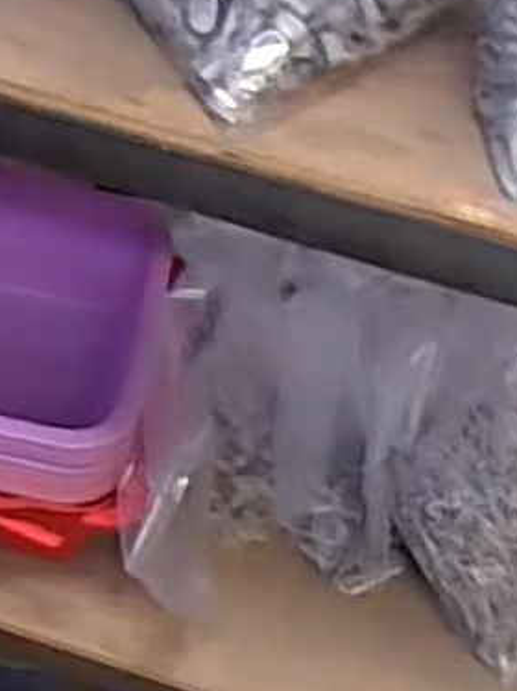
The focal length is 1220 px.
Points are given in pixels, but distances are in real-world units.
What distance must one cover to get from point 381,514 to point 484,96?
35.3 cm

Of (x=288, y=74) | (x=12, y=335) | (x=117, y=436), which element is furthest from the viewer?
(x=12, y=335)

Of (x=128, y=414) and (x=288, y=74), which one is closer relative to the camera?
(x=288, y=74)

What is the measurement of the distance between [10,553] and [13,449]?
0.121 m

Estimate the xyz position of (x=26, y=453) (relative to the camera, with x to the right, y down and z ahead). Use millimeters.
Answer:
(-129, 60, 674)

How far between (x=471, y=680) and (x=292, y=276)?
340 mm

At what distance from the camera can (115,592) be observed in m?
0.760

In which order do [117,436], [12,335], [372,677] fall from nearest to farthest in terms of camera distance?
[117,436] → [372,677] → [12,335]

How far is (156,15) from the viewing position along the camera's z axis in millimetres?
520

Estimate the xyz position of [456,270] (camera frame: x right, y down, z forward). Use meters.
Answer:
(0.078, -0.029, 0.496)

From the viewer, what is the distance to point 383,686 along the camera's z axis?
74.3 centimetres

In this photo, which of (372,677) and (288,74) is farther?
(372,677)

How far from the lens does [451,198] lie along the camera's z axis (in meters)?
0.482

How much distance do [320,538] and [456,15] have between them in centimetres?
36.0

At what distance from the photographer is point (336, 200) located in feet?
1.591

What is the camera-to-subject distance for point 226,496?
0.806m

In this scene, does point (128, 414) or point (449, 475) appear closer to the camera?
point (128, 414)

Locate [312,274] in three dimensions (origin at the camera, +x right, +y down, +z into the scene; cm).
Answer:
(4.1, -5.3, 94.8)

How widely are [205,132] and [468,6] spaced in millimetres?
163

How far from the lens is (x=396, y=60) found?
1.805 feet

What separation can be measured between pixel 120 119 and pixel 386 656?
419 mm

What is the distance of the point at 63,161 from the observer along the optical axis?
19.92 inches

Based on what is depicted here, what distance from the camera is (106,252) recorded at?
2.739 ft
